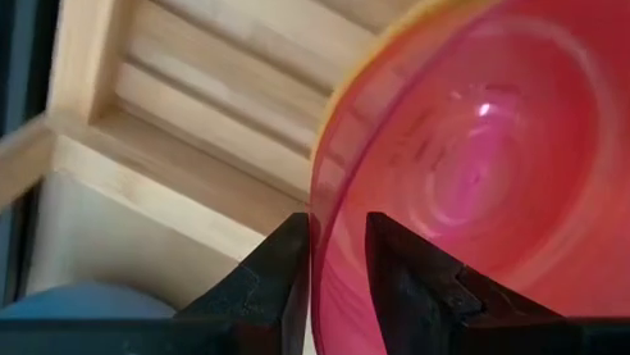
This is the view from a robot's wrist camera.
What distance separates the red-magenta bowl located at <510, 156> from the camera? 13.6cm.
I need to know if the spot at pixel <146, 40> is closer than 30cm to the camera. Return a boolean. True
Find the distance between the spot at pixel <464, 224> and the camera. 14.7cm.
